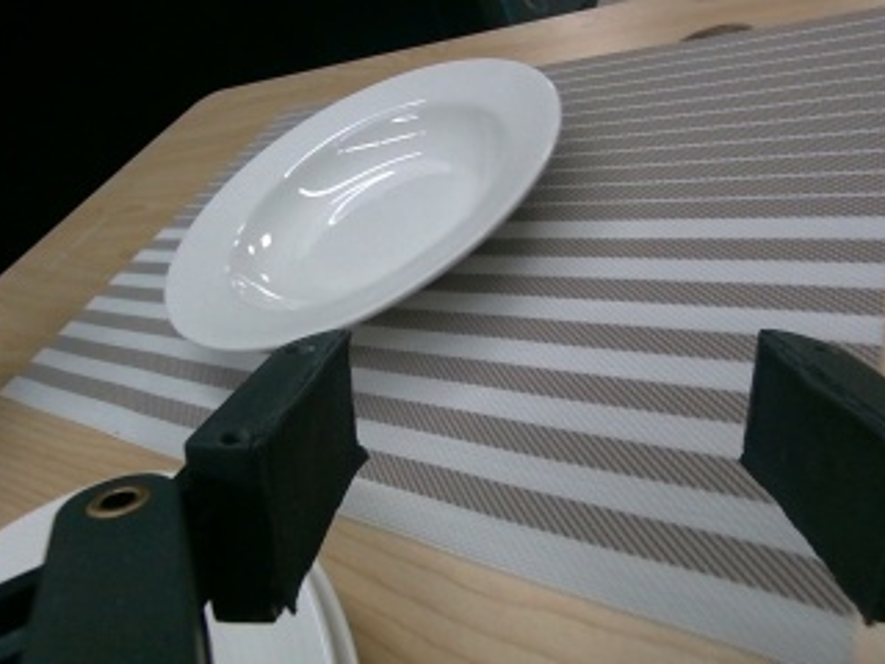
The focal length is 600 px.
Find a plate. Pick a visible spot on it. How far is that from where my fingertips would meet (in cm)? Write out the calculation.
Where the fingertips would meet: at (549, 366), depth ≈ 11.2 cm
Plate: at (374, 195), depth ≈ 34.0 cm
Forward = object depth − fingertip depth = 34.0 − 11.2 = 22.8 cm
Right of the fingertips ≈ -8.1 cm
Down from the fingertips ≈ -8.4 cm
Distance = √(forward² + right² + down²) = √(22.8² + (-8.1)² + (-8.4)²) = 25.6 cm
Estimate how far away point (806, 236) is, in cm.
21.1
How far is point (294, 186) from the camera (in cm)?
34.5
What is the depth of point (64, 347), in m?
0.377
